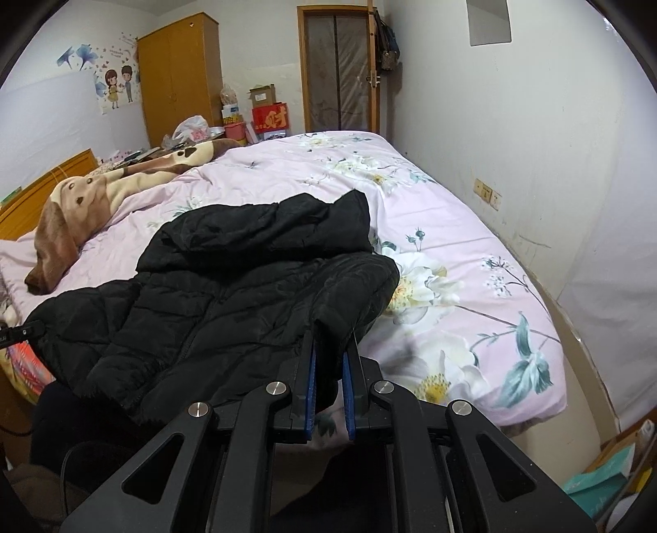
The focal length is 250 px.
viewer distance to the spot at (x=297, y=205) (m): 0.407
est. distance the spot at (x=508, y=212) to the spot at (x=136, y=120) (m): 3.302
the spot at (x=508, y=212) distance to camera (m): 1.053
